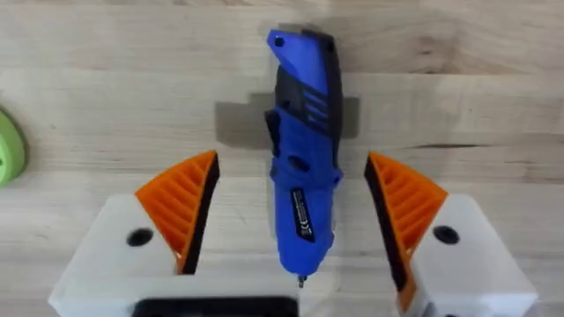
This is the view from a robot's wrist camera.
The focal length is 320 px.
Q: Tell me the distance from the camera to pixel (x=376, y=14). (Unit: centimetres) Number only.
A: 23
Q: Are the camera and the wooden bench at (x=458, y=97) less than 10cm apart? (Y/N)
A: N
Q: So how far is the green disc at (x=9, y=144) from the blue screwdriver at (x=302, y=158)? (Unit: centimetres) Number only.
A: 24
